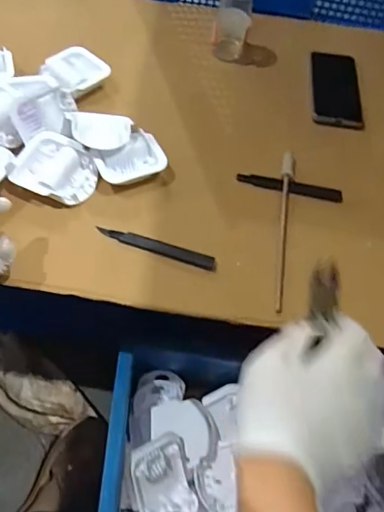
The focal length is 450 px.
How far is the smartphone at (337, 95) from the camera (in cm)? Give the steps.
Opposite edges: (334, 53), (339, 127)
Real size across the view ≈ 11.8 cm
Apparent size = √((339 − 334)² + (127 − 53)²) = 74 px
Distance = focal length × real size ÷ apparent size = 450 × 11.8 ÷ 74 = 71.8 cm
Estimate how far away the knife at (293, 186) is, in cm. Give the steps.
Opposite edges: (236, 176), (342, 197)
Real size across the view ≈ 14.9 cm
Apparent size = √((342 − 236)² + (197 − 176)²) = 108 px
Distance = focal length × real size ÷ apparent size = 450 × 14.9 ÷ 108 = 62.1 cm
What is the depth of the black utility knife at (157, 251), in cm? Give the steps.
Opposite edges: (97, 228), (216, 266)
Real size across the view ≈ 15.0 cm
Apparent size = √((216 − 97)² + (266 − 228)²) = 125 px
Distance = focal length × real size ÷ apparent size = 450 × 15.0 ÷ 125 = 54.0 cm
